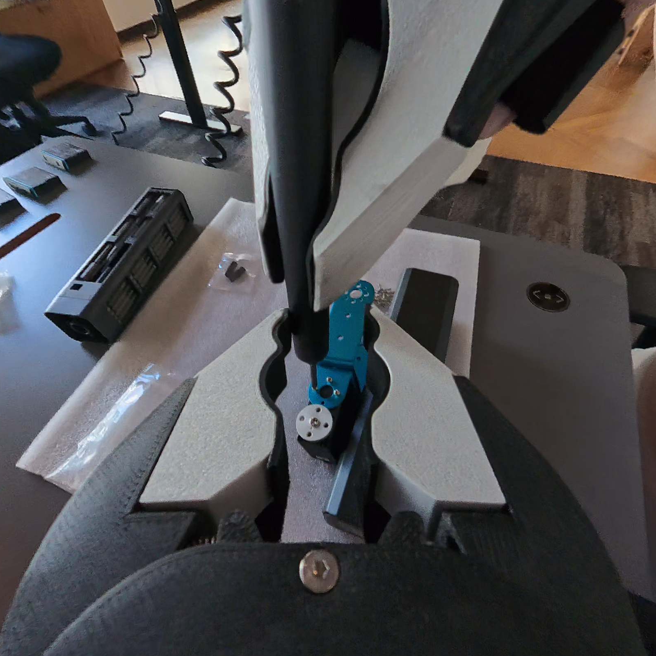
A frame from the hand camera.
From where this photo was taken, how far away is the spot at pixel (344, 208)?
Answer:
8.7 centimeters, roughly.
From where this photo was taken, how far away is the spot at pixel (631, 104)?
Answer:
215.2 centimeters, roughly.
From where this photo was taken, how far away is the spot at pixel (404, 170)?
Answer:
7.6 centimeters, roughly.
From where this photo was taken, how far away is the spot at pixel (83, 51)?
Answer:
252.5 centimeters, roughly.
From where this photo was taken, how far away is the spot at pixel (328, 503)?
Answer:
16.0 centimeters, roughly.
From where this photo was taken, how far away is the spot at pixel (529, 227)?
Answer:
145.4 centimeters, roughly.
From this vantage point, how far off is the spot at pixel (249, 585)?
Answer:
4.7 centimeters, roughly.
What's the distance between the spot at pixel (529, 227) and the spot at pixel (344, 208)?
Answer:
That's roughly 167.3 centimeters.
